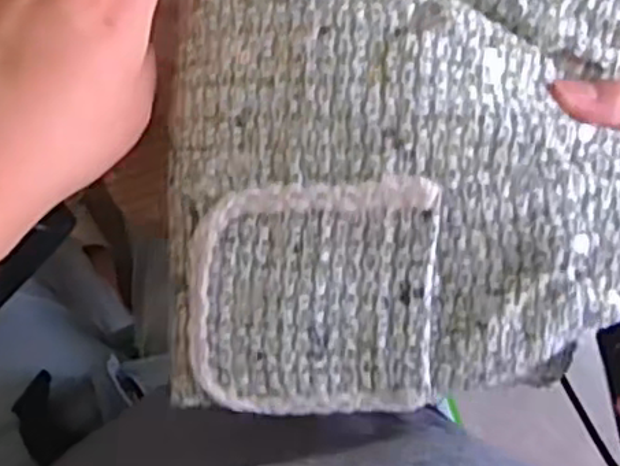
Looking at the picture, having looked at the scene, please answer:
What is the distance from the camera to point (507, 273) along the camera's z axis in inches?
11.79

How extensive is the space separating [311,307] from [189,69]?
3.97 inches

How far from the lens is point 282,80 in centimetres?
30.2

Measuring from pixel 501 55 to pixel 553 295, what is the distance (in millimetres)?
89

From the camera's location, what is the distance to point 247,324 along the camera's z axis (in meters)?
0.31

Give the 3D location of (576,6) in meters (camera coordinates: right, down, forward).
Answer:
(0.099, -0.083, 0.306)

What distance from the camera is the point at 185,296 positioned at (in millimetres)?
320

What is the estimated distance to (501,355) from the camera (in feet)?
0.99

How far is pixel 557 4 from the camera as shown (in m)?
0.30

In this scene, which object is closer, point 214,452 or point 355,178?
point 355,178

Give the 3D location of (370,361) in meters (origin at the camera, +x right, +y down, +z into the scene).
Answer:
(0.023, 0.047, 0.307)

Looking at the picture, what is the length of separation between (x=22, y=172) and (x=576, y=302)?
196 millimetres

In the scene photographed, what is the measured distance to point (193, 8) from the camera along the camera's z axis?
319mm

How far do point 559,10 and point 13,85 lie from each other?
0.19m

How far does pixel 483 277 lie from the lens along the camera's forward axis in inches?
11.90

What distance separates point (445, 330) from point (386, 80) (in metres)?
0.09

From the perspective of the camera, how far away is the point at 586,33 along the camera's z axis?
31.2 centimetres

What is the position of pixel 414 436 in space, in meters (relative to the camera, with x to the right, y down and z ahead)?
(0.040, 0.079, 0.318)

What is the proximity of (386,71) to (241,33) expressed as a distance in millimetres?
56
